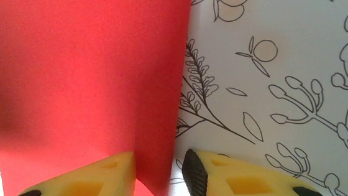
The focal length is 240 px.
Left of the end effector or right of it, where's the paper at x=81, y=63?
Left

